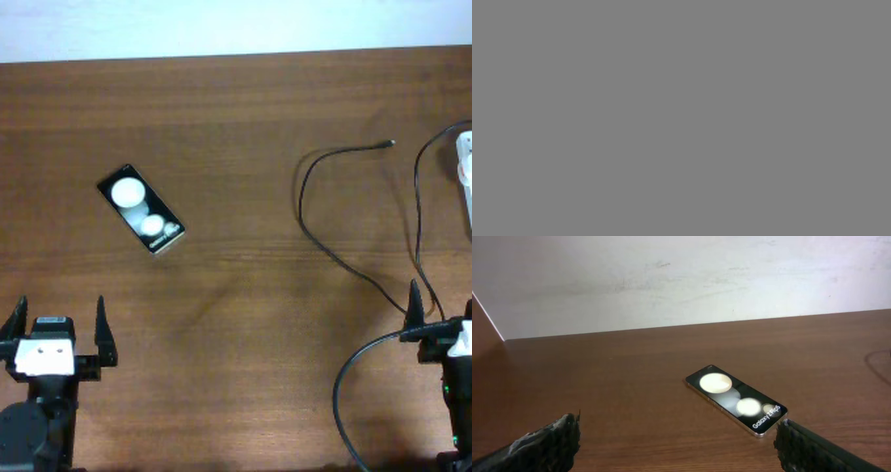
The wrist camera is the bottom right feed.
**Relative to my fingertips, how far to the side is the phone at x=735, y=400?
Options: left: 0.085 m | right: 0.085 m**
right: 0.085 m

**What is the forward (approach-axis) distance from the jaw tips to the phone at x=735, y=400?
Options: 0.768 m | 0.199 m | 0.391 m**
0.199 m

